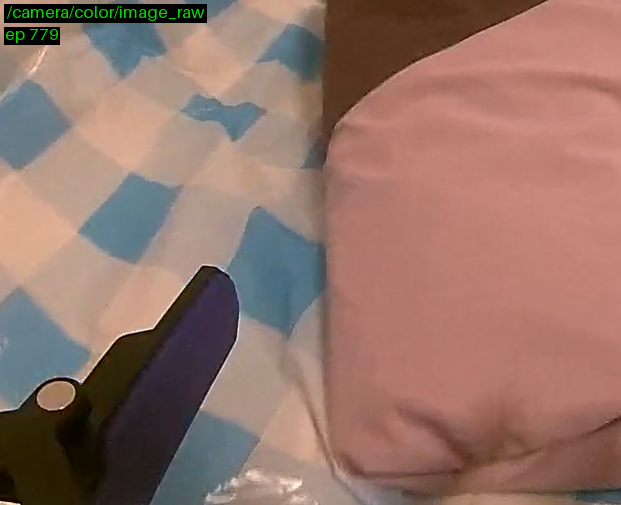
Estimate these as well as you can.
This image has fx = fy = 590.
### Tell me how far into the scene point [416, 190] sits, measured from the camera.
About 23.5 centimetres.

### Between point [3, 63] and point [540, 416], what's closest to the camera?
Point [540, 416] is closer.

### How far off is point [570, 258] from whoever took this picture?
Looks like 19.7 centimetres.

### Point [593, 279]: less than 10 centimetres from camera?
No.

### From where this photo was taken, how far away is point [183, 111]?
Maybe 40.1 centimetres.

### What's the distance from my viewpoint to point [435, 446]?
It's about 20.7 centimetres away.

